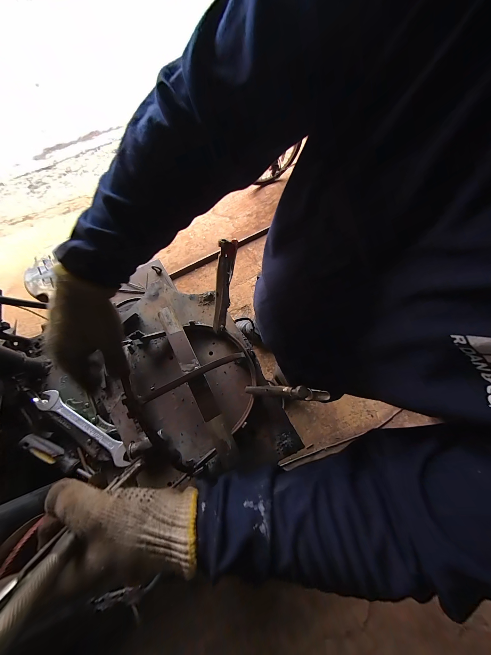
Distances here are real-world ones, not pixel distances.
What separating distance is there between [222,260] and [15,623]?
1.083 feet

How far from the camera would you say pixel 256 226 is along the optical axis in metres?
1.57

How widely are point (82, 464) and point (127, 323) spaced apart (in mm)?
263

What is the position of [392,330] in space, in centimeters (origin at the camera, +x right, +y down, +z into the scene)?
(12.8, 0.3, 19.8)

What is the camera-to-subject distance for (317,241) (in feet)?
0.84

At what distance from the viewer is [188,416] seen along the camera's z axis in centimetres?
40.3

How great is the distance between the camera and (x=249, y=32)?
16.2 centimetres

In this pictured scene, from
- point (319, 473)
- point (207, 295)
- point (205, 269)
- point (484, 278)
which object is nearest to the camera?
point (484, 278)

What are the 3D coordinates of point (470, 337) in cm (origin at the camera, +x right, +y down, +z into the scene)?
(14.0, 0.6, 14.2)

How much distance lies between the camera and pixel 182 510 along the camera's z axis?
20.3 cm

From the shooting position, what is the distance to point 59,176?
1973 millimetres

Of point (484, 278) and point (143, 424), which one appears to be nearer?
point (484, 278)

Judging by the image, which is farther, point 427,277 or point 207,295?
point 207,295

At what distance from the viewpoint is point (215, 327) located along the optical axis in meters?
0.40

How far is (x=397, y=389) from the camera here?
20.8 centimetres

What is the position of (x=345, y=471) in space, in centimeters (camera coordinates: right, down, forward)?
(10.0, 14.6, 22.8)

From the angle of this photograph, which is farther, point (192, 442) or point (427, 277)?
point (192, 442)

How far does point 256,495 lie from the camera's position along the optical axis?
216mm

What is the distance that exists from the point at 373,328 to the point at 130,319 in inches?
16.54

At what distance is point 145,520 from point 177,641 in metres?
1.50

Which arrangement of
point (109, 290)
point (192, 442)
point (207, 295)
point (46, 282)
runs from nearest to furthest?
point (109, 290)
point (192, 442)
point (207, 295)
point (46, 282)

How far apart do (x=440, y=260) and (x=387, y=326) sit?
0.225 ft

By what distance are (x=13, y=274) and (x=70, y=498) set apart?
2.18 metres
